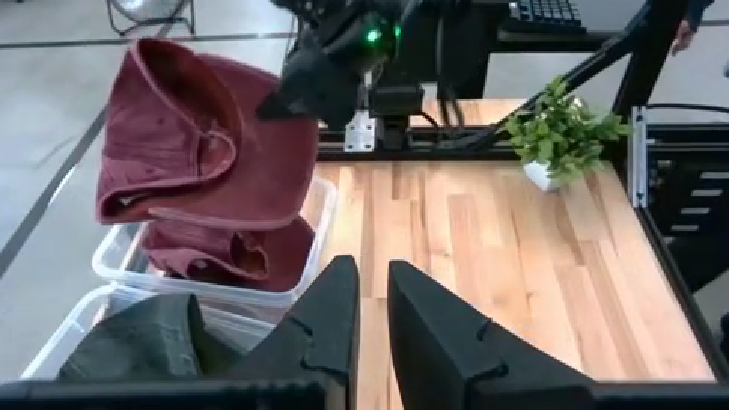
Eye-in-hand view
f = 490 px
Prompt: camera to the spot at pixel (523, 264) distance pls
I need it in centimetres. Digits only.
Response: 69.5

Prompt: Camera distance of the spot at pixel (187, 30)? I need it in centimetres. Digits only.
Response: 307.8

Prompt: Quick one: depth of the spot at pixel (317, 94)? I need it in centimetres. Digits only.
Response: 36.6

